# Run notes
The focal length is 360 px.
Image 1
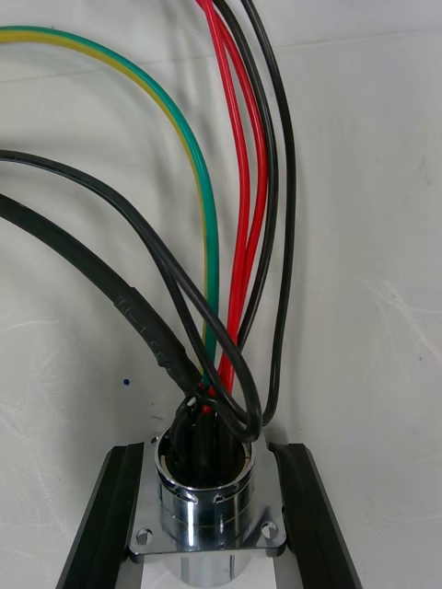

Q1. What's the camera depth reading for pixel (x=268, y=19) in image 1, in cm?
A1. Pixel (x=268, y=19) in image 1 sits about 9.0 cm away.

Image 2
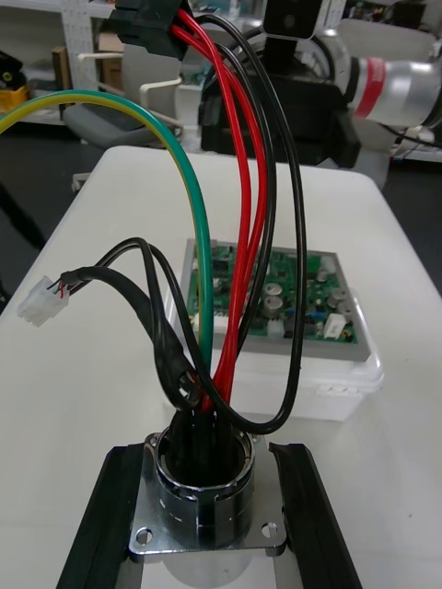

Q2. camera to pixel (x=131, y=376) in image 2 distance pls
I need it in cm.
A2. Its depth is about 47.5 cm.

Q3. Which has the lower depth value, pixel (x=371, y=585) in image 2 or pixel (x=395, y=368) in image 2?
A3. I'd say pixel (x=371, y=585) in image 2.

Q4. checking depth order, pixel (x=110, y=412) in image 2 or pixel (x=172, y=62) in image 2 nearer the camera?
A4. Pixel (x=110, y=412) in image 2 is the nearer one.

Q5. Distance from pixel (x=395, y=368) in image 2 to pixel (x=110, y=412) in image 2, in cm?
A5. Looks like 40.3 cm.

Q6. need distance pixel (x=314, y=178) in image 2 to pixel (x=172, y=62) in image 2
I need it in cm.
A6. About 110.8 cm apart.

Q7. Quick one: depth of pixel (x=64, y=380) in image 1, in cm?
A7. 9.4 cm from the camera.

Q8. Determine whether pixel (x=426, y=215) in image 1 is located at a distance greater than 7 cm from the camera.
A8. yes

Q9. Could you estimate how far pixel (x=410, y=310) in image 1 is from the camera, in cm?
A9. 9.3 cm from the camera.

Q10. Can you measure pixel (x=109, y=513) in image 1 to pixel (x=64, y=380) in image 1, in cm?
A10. approx 3.4 cm

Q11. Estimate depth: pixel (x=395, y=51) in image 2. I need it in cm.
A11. Its depth is about 166.5 cm.

